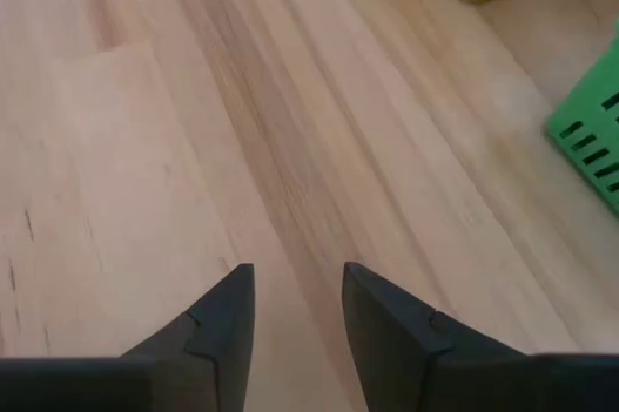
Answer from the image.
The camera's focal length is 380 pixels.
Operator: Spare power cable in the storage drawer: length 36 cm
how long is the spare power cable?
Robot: 36 cm
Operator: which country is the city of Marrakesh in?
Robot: Marrakesh is in Morocco.
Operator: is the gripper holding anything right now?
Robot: No, it's empty
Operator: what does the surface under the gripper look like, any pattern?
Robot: It's pale wood with streaky grain and some darker brown bands.
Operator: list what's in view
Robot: wooden surface, green slotted basket, black gripper fingers, bit of something yellowish at the top edge
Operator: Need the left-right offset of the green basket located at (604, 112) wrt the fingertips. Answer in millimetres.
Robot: right by 113 millimeters
